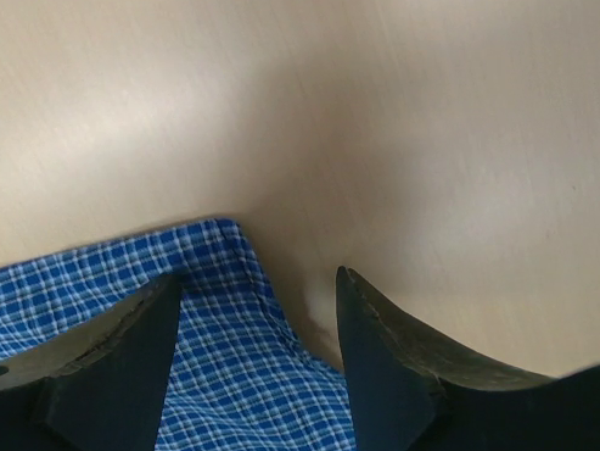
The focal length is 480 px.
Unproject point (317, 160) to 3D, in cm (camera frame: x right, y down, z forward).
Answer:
(0.5, -2.0, 14.6)

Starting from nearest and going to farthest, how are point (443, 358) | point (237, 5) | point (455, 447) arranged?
point (455, 447), point (443, 358), point (237, 5)

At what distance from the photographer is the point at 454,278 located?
15.9cm

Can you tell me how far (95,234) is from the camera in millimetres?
158

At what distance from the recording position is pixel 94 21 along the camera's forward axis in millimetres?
134

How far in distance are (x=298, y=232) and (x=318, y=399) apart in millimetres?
63

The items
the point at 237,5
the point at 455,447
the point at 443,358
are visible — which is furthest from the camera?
the point at 237,5

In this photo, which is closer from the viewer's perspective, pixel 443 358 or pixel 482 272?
pixel 443 358

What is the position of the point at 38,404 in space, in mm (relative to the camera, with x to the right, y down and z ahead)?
(-33, 23, 59)

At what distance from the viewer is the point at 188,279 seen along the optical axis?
156mm

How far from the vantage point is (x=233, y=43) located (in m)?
0.135

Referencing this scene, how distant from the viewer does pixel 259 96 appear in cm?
14.0

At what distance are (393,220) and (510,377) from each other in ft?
0.282

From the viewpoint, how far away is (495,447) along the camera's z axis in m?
0.051

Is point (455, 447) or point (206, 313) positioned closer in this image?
point (455, 447)

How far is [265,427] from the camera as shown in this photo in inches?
7.01

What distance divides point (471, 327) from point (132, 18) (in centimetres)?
14.5

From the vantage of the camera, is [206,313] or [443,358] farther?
[206,313]

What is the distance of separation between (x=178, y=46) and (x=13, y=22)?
49 millimetres

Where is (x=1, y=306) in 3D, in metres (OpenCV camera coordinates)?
(-0.103, 0.028, 0.160)

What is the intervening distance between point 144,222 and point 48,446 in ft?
0.332

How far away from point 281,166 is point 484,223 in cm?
6.5

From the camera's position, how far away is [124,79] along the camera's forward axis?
0.140m
